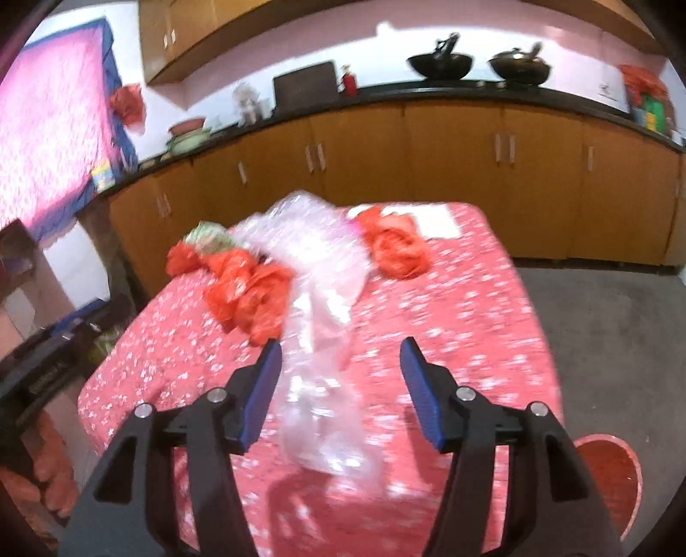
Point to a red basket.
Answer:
(613, 480)

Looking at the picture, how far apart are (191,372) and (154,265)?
114.9cm

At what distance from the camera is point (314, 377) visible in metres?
0.165

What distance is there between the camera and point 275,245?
0.931 feet

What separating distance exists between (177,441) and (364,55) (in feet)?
5.527

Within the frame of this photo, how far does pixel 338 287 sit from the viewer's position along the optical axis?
257 mm

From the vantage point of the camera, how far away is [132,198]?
0.894 m

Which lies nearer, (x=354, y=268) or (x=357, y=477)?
(x=357, y=477)

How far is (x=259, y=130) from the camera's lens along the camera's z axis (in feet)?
3.286

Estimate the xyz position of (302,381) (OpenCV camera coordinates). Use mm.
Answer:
(-26, 67, 164)

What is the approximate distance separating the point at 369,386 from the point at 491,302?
154 mm

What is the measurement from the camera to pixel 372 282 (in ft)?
1.013

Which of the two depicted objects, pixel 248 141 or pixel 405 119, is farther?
pixel 248 141

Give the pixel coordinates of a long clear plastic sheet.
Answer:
[317, 300]

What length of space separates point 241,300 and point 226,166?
1.195 m

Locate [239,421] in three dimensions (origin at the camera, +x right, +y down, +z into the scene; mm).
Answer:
(-29, 40, 62)

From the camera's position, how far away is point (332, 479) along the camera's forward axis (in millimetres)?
137

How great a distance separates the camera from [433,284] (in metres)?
0.284

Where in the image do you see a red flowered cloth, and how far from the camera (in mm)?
(472, 309), 241 mm

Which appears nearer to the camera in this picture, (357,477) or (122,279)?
(357,477)

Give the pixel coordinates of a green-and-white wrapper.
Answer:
[210,236]
